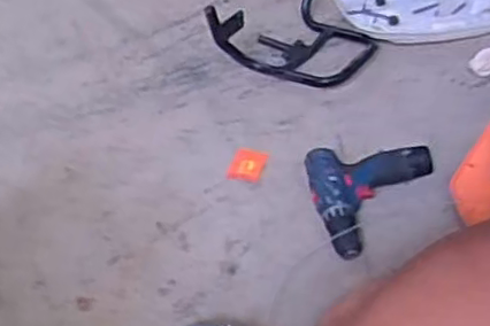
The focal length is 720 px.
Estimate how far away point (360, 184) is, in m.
1.035
